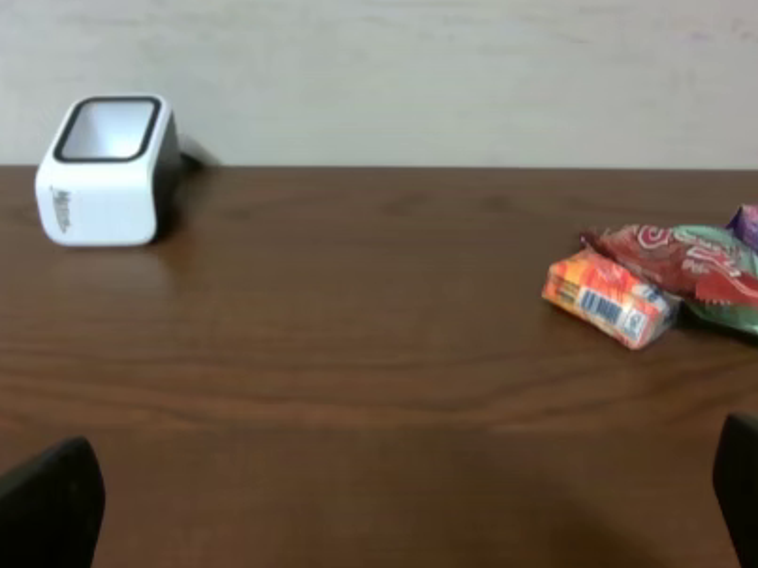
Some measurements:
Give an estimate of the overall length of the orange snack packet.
0.078 m
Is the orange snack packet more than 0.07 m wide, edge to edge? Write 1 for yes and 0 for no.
0
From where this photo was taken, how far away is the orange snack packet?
0.387 m
